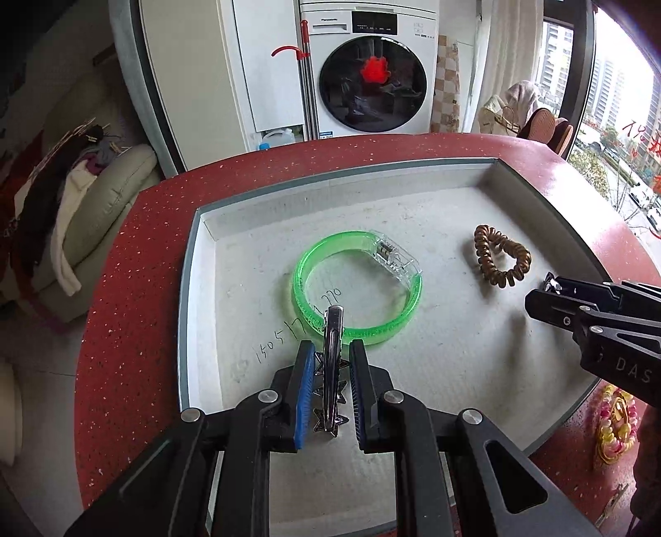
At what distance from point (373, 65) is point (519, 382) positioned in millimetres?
1183

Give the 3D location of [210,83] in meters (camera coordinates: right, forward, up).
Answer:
(-0.388, 0.549, 0.627)

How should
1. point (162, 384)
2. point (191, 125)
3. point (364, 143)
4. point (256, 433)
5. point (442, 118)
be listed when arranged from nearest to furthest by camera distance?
point (256, 433) < point (162, 384) < point (364, 143) < point (191, 125) < point (442, 118)

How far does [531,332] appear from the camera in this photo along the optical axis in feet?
0.421

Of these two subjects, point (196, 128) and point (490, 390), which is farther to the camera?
point (196, 128)

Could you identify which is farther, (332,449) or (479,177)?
(479,177)

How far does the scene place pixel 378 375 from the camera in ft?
0.303

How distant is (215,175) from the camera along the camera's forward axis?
0.888 ft

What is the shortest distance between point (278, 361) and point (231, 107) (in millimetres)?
854

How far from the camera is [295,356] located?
0.133 metres

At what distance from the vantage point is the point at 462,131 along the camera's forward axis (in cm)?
111.7

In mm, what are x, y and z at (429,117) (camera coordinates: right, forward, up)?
(486, 1021, 833)

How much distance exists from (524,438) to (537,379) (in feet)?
0.123

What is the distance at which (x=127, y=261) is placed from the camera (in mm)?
198

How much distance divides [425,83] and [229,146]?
91.1 cm

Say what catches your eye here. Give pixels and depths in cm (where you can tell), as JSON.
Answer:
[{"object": "brown spiral hair tie", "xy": [500, 260]}, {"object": "silver star hair clip", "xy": [327, 391], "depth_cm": 10.7}, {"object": "washing machine", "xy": [371, 70], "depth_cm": 79.7}, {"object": "grey tray", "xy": [188, 289], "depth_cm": 12.9}, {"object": "green bangle", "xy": [355, 286]}]

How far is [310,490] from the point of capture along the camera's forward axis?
0.301ft

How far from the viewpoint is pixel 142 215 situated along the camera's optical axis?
0.798 feet
